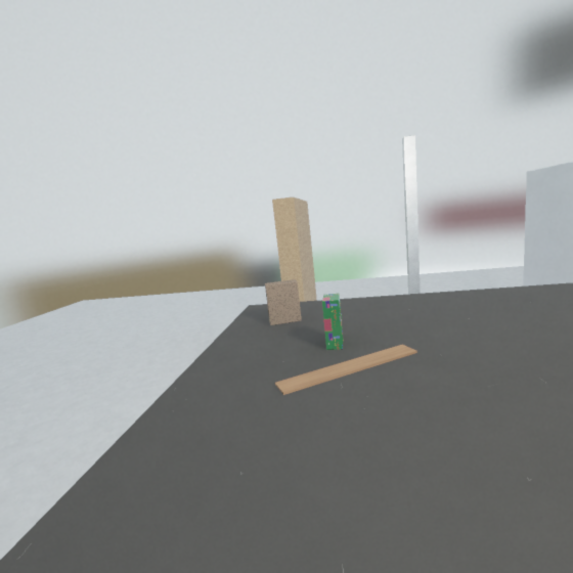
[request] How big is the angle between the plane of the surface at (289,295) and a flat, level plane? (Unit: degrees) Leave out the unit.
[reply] 90
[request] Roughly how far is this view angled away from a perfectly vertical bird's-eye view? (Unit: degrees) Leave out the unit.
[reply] 78
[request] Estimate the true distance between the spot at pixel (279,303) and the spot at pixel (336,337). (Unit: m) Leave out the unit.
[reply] 0.20
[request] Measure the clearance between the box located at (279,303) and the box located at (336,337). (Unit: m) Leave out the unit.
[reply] 0.14
